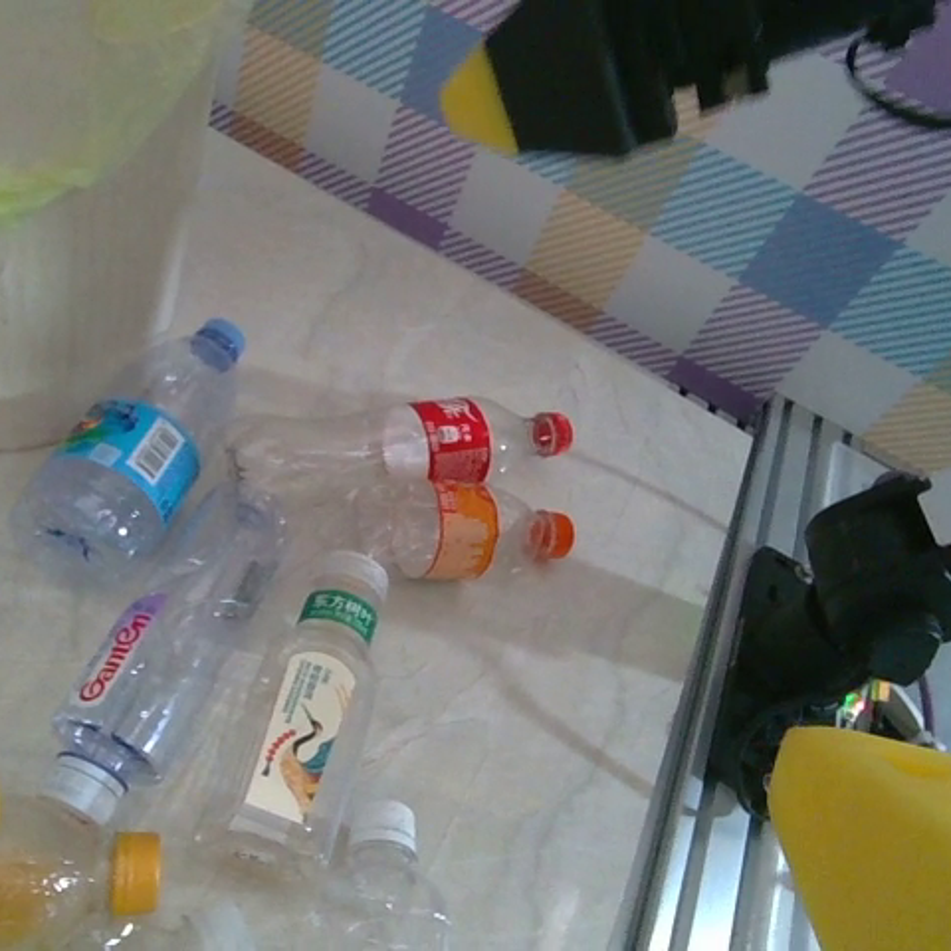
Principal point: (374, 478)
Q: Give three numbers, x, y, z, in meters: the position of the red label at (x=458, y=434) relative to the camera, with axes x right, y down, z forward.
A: (0.052, -0.027, 0.481)
